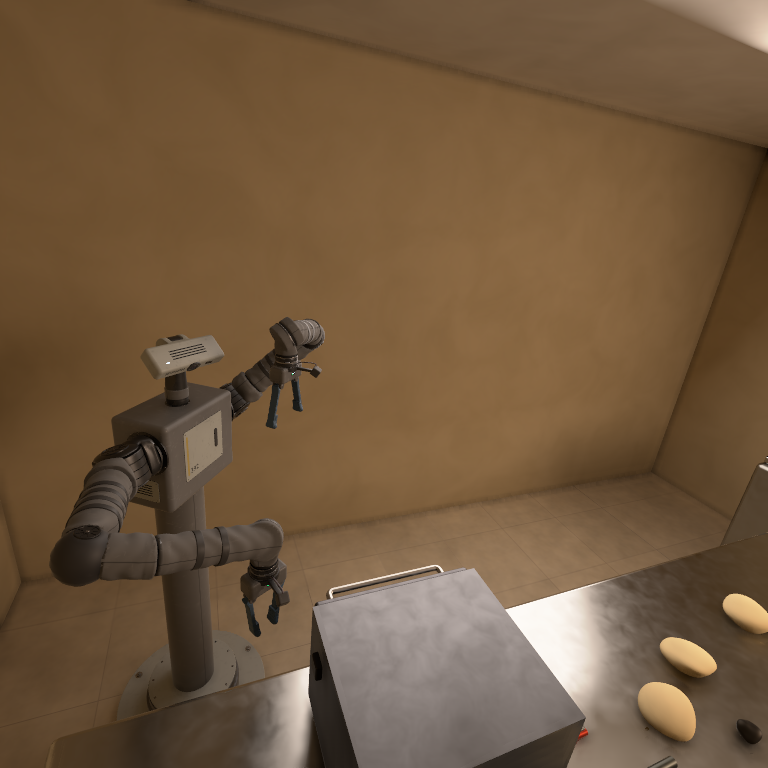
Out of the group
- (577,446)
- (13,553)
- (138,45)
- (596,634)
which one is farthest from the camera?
(577,446)

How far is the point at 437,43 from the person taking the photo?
5.913 feet

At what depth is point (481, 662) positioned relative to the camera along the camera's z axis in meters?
0.893

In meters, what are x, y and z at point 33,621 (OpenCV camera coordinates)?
(-1.600, 1.084, 2.022)

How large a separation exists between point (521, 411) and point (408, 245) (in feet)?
4.701

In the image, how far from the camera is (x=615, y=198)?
2.687 metres

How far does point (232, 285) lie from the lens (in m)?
2.066

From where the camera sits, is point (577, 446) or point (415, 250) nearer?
point (415, 250)

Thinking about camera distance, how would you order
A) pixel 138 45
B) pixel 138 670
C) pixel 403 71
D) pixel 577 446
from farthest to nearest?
pixel 577 446
pixel 403 71
pixel 138 670
pixel 138 45

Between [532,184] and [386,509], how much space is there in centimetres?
214.6

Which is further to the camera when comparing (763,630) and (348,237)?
(348,237)

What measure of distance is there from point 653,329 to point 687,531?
1.460 m

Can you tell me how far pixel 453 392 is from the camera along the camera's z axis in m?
2.775

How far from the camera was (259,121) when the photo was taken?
1868 mm

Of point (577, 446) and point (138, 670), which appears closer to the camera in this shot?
point (138, 670)

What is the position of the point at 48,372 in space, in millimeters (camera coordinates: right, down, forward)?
(-1455, -50, 1921)

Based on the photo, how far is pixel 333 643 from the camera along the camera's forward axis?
2.956 feet

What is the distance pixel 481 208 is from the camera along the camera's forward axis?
238.7 cm

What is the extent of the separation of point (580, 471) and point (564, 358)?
1069 mm

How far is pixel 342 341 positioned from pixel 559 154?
5.182 ft

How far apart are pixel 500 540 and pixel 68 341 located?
2603mm

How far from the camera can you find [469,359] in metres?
2.727

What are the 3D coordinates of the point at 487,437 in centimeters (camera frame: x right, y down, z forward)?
(70.7, 36.5, 302.4)
